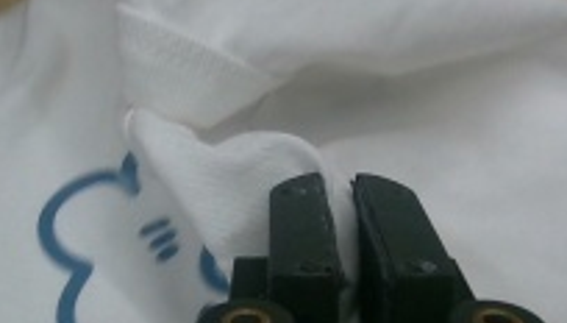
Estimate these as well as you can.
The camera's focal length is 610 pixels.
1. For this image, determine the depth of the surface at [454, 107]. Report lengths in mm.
Maybe 168mm.
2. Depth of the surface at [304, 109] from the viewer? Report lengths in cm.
16.7cm.
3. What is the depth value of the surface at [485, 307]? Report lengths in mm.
I'd estimate 72mm.
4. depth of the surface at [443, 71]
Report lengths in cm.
17.0cm from the camera.
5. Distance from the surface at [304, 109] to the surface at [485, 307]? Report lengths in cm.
That's roughly 10.2cm.
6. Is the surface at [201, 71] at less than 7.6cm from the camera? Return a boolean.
False
